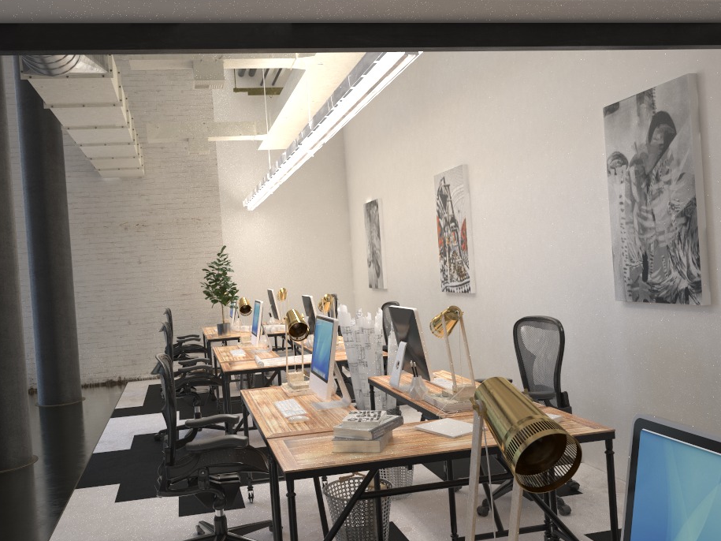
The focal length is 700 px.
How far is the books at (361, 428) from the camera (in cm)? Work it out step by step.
Opposite edges: (333, 433), (403, 423)
Real size ≈ 29.5 cm
Apparent size = sqrt((403 - 333)^2 + (433 - 423)^2) = 71 px
Depth = focal length * real size / apparent size = 700 * 29.5 / 71 = 290.8 cm
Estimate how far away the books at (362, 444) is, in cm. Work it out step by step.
Opposite edges: (332, 443), (392, 436)
Real size ≈ 25.2 cm
Apparent size = sqrt((392 - 332)^2 + (443 - 436)^2) = 60 px
Depth = focal length * real size / apparent size = 700 * 25.2 / 60 = 294.0 cm
